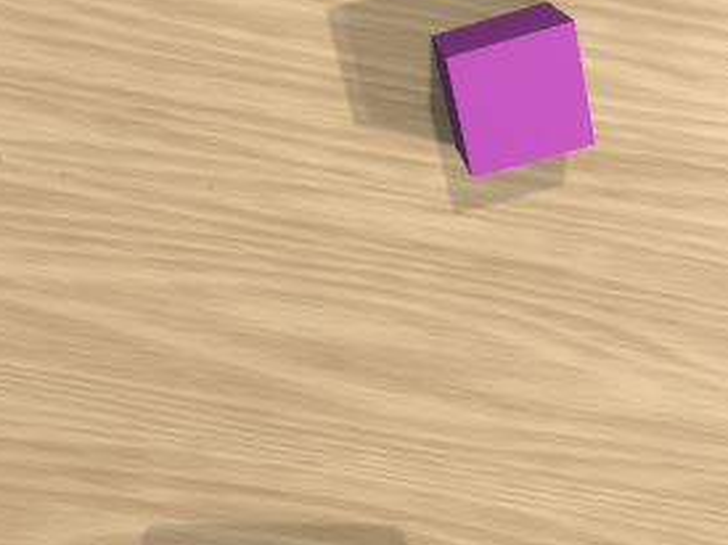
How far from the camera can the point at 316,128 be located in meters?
0.28

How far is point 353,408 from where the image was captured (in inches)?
12.06

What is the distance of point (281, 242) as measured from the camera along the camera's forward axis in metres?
0.29

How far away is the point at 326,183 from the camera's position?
0.28 meters

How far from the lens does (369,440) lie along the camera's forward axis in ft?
1.02

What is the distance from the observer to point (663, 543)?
1.076 ft
